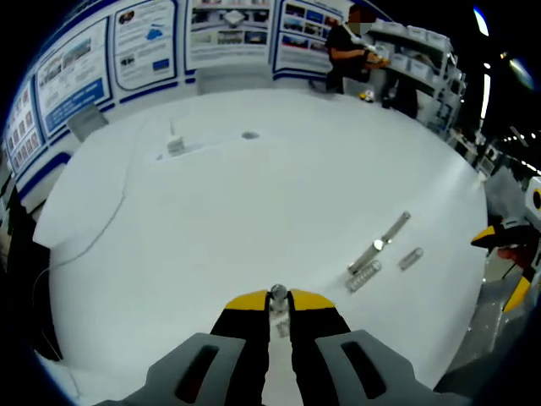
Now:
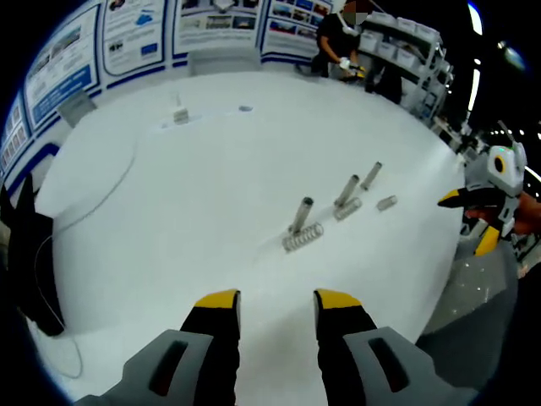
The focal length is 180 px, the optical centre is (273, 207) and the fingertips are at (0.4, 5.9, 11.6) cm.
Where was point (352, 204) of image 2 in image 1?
[371, 268]
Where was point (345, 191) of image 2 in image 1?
[363, 258]
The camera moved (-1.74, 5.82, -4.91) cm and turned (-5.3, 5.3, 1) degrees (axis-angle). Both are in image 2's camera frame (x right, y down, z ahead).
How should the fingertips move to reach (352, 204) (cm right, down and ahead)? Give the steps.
In image 1: (371, 268)
Lens distortion: too large to triangulate
Depth: about 25.4 cm
Right of the camera: about 12.0 cm
Down from the camera: about -0.5 cm
Offset = (right, down, depth) - fingertips = (12.0, -0.5, 25.4) - (0.4, 5.9, 11.6) = (11.6, -6.4, 13.8) cm
Is that point where the fingertips would close? no
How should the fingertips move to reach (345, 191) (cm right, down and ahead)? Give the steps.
In image 1: (363, 258)
Lens distortion: too large to triangulate
Depth: about 23.1 cm
Right of the camera: about 9.7 cm
Down from the camera: about -2.1 cm
Offset = (right, down, depth) - fingertips = (9.7, -2.1, 23.1) - (0.4, 5.9, 11.6) = (9.3, -8.0, 11.5) cm
Is that point where the fingertips would close? no
